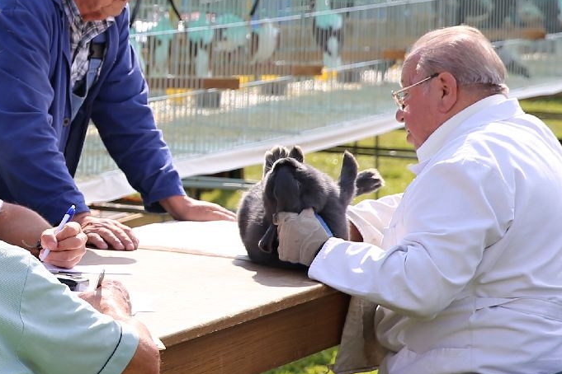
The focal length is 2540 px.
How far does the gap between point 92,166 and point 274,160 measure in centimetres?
481

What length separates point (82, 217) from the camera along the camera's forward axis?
7.51 metres

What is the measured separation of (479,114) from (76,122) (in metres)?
2.40

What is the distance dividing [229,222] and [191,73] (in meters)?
4.25

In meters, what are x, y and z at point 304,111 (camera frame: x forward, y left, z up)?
(14.90, -0.14, 0.44)

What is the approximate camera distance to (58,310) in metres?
4.41

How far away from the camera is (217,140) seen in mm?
13524

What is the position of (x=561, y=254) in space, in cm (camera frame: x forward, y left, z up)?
(651, -72, -17)

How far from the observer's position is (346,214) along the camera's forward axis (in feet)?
22.8

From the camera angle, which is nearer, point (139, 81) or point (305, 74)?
point (139, 81)

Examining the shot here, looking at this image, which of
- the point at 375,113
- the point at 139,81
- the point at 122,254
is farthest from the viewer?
the point at 375,113

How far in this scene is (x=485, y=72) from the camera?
675 centimetres

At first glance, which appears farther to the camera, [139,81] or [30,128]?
[139,81]

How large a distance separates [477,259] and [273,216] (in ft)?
2.35

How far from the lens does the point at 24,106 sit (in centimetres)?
743

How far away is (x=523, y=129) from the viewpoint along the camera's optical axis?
667 centimetres

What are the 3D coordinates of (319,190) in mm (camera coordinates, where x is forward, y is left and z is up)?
(6686, -102, -10)

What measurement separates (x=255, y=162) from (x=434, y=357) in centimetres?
708

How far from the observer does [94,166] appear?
1178cm

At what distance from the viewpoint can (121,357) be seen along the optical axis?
461cm

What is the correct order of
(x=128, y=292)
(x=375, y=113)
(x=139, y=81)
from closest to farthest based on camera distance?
(x=128, y=292), (x=139, y=81), (x=375, y=113)

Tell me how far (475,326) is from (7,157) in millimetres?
1676

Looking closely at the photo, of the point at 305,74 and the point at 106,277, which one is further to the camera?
the point at 305,74
